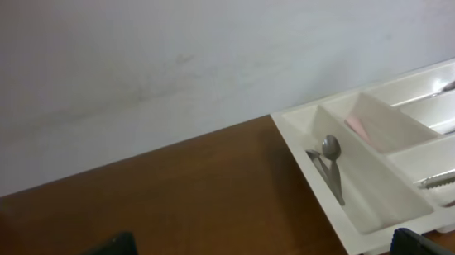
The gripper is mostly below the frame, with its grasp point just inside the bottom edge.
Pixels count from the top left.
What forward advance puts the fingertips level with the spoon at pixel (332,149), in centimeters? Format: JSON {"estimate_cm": 30.8}
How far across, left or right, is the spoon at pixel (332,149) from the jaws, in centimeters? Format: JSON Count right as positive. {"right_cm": 10.4}
